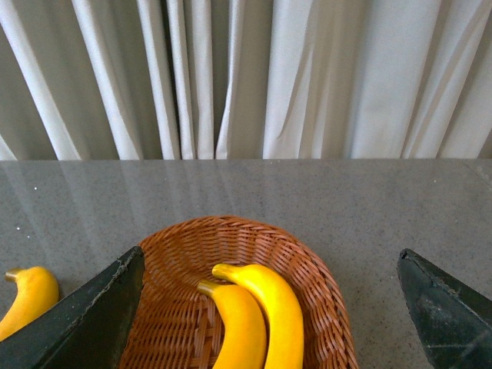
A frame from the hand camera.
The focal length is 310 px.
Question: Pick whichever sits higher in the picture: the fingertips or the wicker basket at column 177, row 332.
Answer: The fingertips are higher in the picture.

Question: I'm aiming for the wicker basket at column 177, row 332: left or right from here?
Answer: My answer: left.

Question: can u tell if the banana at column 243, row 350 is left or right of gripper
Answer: The banana at column 243, row 350? left.

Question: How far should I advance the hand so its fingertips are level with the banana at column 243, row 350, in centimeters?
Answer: Still 7.5 centimeters.

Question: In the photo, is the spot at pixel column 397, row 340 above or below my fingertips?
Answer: In the photo, the spot at pixel column 397, row 340 is below the fingertips.

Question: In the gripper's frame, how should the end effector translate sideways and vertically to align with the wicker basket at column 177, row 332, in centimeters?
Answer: Move 8.0 centimeters left and 21.7 centimeters down.

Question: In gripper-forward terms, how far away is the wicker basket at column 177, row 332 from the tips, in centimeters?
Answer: Looks like 12.1 centimeters.

